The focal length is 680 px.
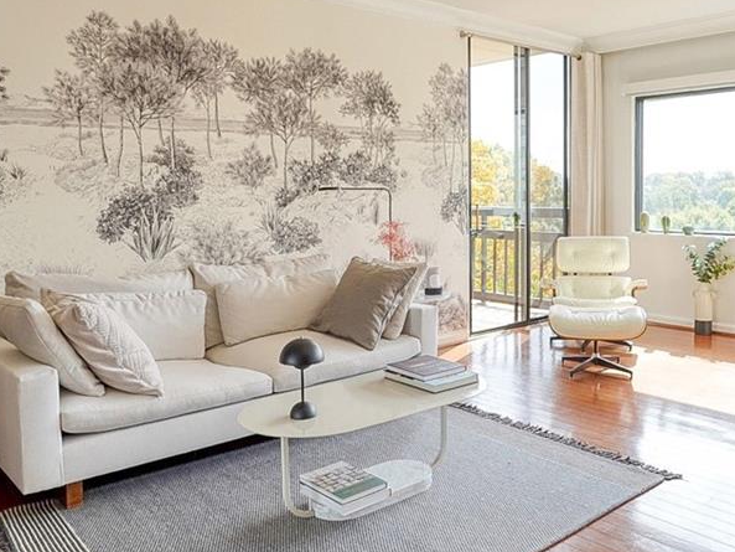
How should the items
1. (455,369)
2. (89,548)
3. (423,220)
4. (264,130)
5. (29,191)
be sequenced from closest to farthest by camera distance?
(89,548)
(455,369)
(29,191)
(264,130)
(423,220)

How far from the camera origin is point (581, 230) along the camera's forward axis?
21.1ft

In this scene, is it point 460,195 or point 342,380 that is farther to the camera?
point 460,195

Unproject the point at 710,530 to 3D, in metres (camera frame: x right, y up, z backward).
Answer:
(1.31, -0.96, -2.53)

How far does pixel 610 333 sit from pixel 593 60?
311 cm

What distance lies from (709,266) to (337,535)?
4.36 m

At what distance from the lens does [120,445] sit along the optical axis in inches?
119

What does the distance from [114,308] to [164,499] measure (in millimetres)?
991

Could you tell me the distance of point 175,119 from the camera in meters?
4.11

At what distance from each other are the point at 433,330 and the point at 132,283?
174cm

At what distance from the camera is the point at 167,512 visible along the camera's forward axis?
292cm

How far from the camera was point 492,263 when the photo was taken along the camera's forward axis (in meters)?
6.13

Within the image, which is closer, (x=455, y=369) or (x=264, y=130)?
(x=455, y=369)

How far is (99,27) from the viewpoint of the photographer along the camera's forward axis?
12.5ft

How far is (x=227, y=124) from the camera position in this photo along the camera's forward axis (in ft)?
14.1

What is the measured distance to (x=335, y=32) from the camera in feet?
15.5

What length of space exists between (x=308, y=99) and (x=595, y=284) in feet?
8.67

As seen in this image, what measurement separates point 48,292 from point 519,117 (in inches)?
163

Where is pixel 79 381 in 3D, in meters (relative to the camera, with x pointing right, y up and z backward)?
(-1.18, -0.43, -3.02)

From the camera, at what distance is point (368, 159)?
16.4ft

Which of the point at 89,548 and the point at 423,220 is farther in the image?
the point at 423,220

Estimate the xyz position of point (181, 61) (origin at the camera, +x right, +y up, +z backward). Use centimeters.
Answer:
(-108, 127, -409)

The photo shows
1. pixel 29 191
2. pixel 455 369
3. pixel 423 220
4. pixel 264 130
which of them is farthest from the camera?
pixel 423 220
